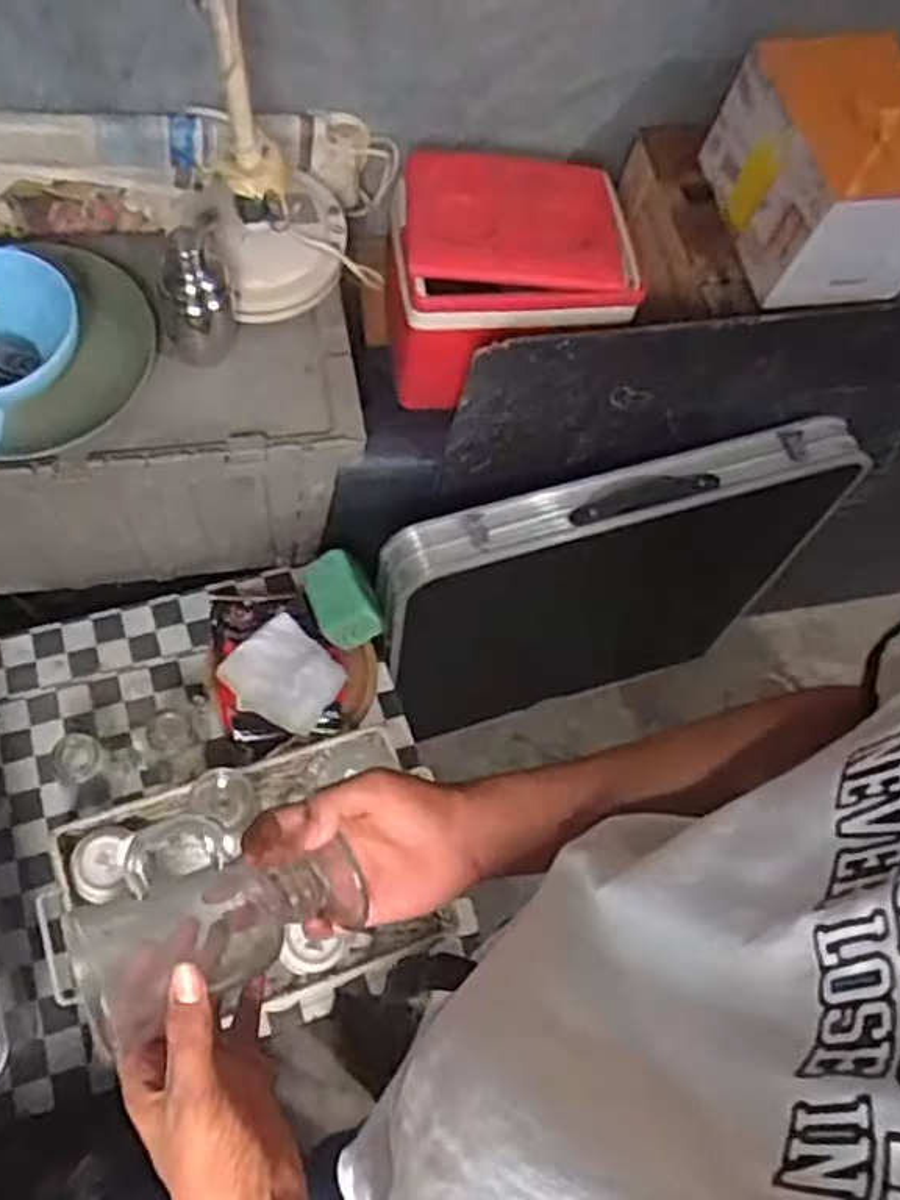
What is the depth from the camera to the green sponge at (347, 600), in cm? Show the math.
Edge pixels: (324, 553), (360, 646)
True size parallel to the image plane: about 12.1 cm
Apparent size = sqrt((360 - 324)^2 + (646 - 553)^2) = 100 px
Focal length: about 870 px
Depth = focal length * true size / apparent size = 870 * 12.1 / 100 = 105.3 cm
